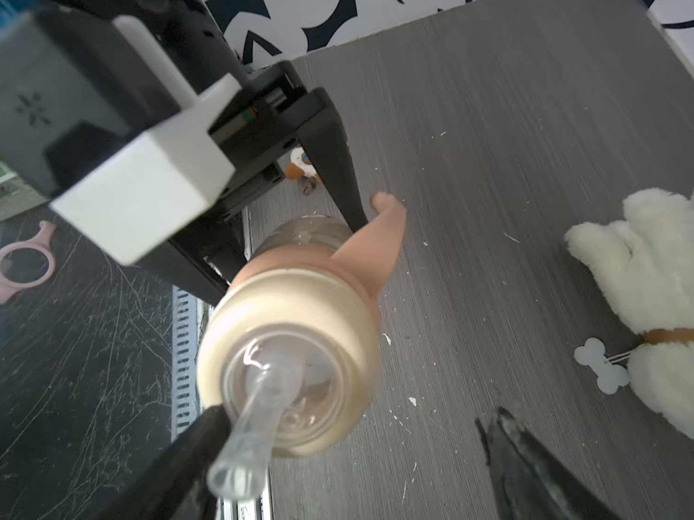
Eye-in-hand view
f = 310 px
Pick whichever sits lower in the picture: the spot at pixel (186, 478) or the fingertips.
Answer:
the spot at pixel (186, 478)
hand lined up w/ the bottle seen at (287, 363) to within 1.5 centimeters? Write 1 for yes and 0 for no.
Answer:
0
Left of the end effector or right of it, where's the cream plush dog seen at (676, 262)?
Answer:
right
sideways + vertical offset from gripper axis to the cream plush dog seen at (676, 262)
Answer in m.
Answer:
0.289 right, 0.058 down
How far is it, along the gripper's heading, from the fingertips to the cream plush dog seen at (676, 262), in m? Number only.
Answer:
0.195
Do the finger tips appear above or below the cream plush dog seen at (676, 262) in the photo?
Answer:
below
